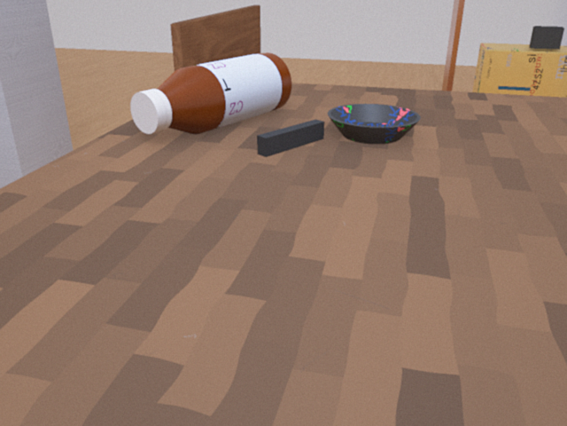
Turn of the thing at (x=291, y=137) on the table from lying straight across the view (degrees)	45
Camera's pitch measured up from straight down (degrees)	64
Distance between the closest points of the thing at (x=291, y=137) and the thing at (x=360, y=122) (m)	0.005
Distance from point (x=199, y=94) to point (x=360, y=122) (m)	0.136
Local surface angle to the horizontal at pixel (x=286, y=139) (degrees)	90
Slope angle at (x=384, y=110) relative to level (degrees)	52
